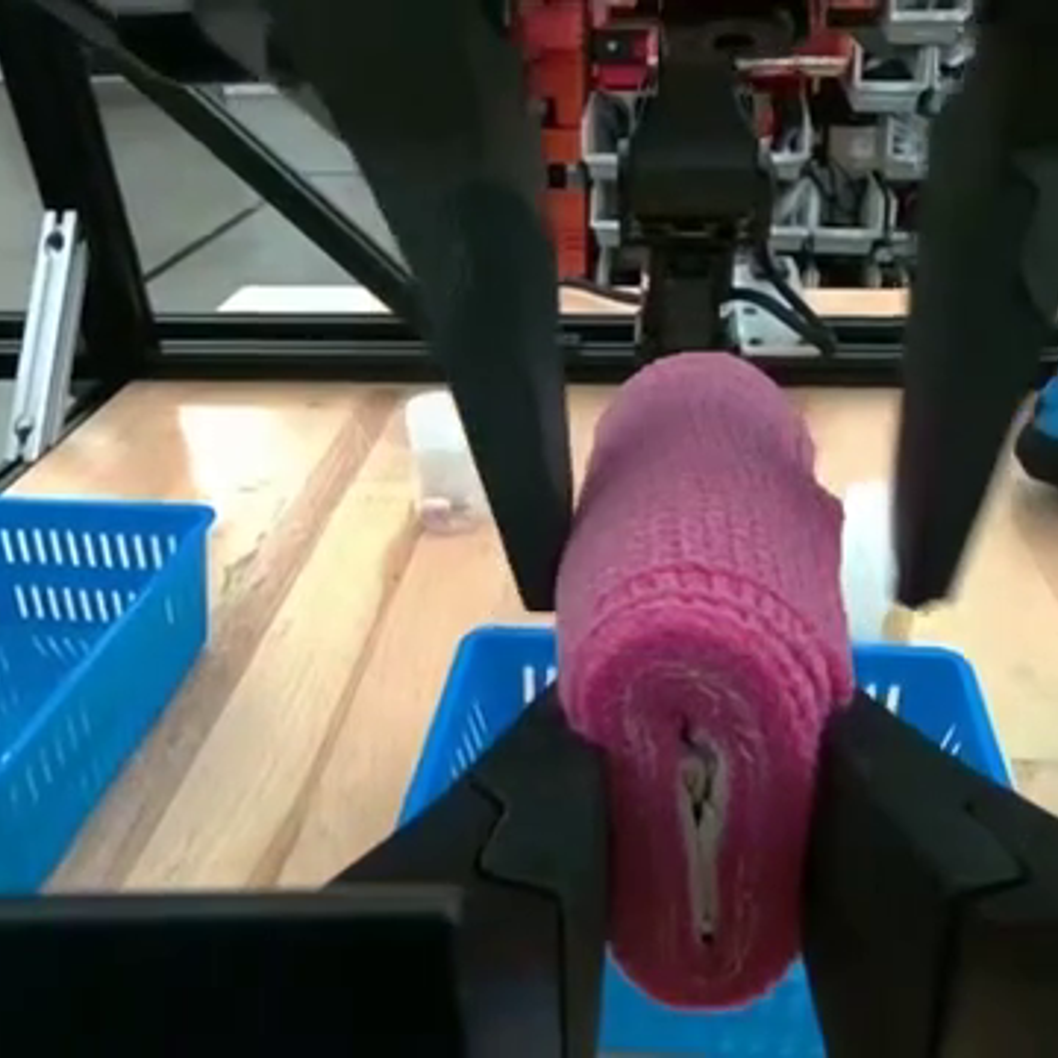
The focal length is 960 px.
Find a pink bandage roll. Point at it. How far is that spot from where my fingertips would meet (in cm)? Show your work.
Where the fingertips would meet: pixel (681, 698), depth ≈ 10.9 cm
Pink bandage roll: pixel (700, 633), depth ≈ 8.1 cm
Ahead = object depth - fingertip depth = 8.1 - 10.9 = -2.8 cm
Right of the fingertips ≈ -0.1 cm
Down from the fingertips ≈ -1.0 cm
Total distance = √(ahead² + right² + down²) = √((-2.8)² + (-0.1)² + (-1.0)²) = 3.0 cm
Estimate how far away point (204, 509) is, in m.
0.36
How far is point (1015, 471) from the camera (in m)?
0.49
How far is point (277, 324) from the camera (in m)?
0.64
